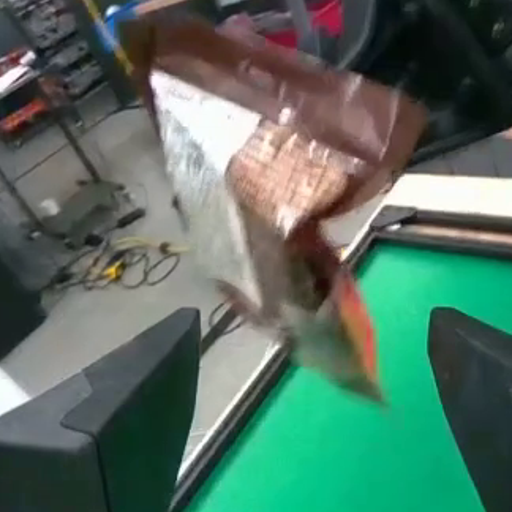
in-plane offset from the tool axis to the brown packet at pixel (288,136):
0.7 cm to the left, then 4.0 cm up.
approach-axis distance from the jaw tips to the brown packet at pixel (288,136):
0.6 cm.
